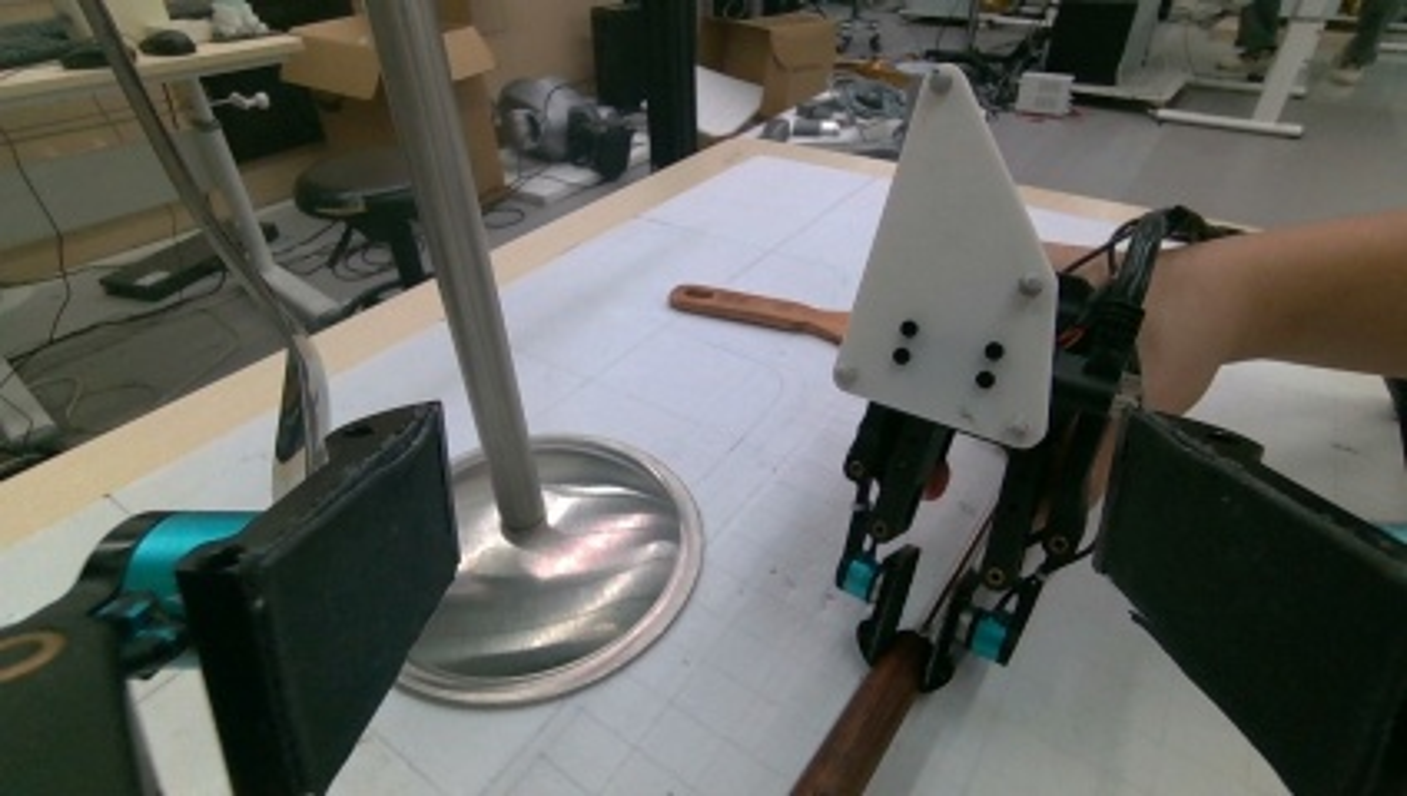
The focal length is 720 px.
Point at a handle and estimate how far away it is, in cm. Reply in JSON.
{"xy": [864, 734], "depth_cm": 22.3}
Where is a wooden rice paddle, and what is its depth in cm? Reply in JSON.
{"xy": [748, 306], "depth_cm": 45.7}
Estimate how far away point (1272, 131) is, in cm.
279.5
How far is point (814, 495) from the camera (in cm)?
33.2
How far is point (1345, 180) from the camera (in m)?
2.387
